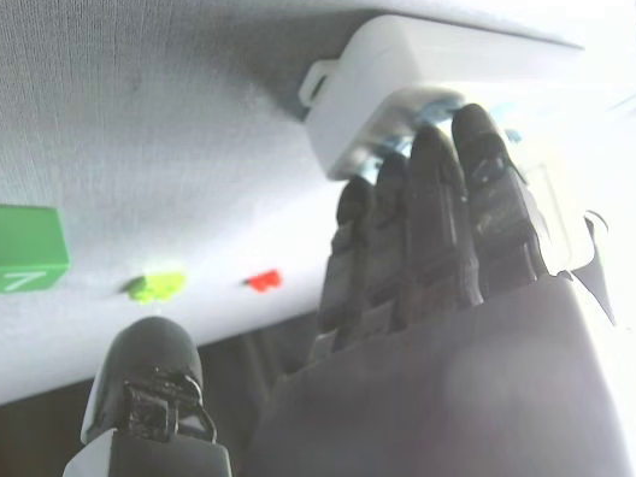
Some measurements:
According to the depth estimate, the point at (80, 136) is 6.3 in from the camera.
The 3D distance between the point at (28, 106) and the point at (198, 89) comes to 2.1 in.
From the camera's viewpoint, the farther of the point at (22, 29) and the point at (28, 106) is the point at (28, 106).
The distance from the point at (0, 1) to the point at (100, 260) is 7.3 in.
